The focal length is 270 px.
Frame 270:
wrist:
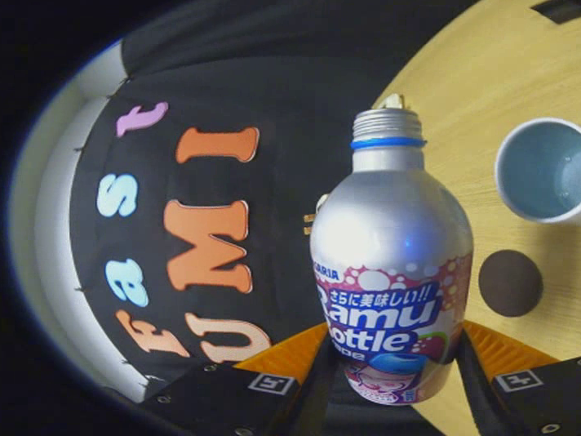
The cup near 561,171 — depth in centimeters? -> about 11.2 cm
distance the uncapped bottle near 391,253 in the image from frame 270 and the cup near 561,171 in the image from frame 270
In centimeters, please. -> about 16.8 cm
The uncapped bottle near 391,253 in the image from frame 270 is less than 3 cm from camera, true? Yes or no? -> no
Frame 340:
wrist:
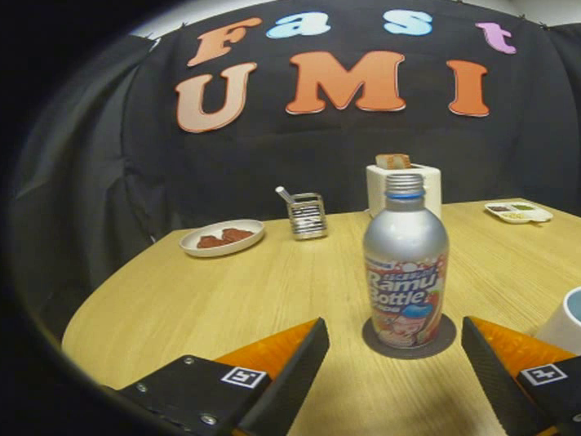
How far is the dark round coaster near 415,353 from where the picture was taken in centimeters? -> about 17.7 cm
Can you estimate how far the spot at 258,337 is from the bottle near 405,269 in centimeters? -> about 17.4 cm
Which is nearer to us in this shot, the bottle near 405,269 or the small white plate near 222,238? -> the bottle
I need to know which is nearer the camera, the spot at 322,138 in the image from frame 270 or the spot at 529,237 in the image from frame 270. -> the spot at 529,237 in the image from frame 270
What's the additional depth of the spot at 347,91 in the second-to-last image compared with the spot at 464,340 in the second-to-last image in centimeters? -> about 55.1 cm
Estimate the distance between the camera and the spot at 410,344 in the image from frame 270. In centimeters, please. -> about 8.2 cm
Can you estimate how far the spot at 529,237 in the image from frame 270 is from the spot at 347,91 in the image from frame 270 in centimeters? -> about 64.0 cm
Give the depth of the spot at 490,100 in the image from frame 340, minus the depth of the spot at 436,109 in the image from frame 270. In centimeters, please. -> 21.5 cm
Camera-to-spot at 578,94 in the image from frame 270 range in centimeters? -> about 9.3 cm
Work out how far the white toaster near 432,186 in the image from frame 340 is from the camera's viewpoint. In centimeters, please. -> about 36.5 cm
